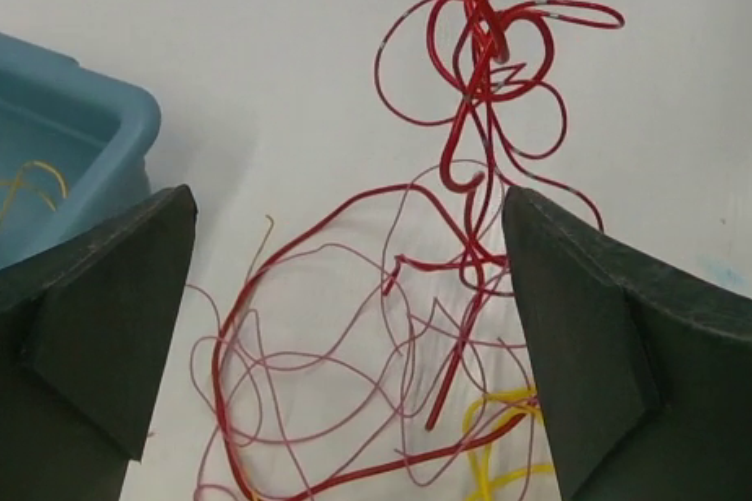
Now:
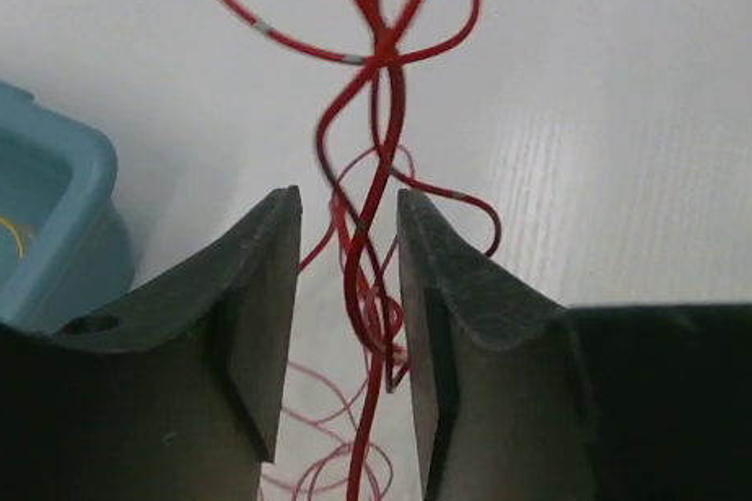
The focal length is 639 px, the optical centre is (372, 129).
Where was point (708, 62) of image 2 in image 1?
[658, 68]
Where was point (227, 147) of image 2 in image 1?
[240, 129]
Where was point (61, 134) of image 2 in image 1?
[108, 90]
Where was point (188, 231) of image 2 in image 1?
[202, 200]
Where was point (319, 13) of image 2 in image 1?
[327, 23]
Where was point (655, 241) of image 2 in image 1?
[618, 204]
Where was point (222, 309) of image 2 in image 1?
on the gripper
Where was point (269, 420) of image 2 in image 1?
on the gripper
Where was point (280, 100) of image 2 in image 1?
[290, 91]
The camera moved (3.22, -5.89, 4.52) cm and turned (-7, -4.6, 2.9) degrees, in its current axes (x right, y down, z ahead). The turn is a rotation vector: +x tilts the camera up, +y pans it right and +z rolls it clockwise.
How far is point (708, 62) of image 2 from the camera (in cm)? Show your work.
In image 1: (658, 68)
Lens distortion: small
With the camera's turn undone = (658, 68) rotated by (7, 4.6, -2.9) degrees = (723, -33)
Shift in y = -33 - 62 = -95 px
Pixels from centre = -33 - 129 = -162 px
Depth = (focal length × move down - pixels from centre × move ahead) / shift = (639 × (-5.89) - (-162) × 4.52) / (-95) = (-3763.71 - (-732.24)) / (-95) = -3031.47 / (-95) = 31.9 cm
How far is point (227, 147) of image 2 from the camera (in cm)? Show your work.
In image 1: (240, 129)
Lens distortion: small
With the camera's turn undone = (240, 129) rotated by (7, 4.6, -2.9) degrees = (290, 56)
Shift in y = 56 - 147 = -91 px
Pixels from centre = 56 - 129 = -73 px
Depth = (focal length × move down - pixels from centre × move ahead) / shift = (639 × (-5.89) - (-73) × 4.52) / (-91) = (-3763.71 - (-329.96)) / (-91) = -3433.75 / (-91) = 37.7 cm
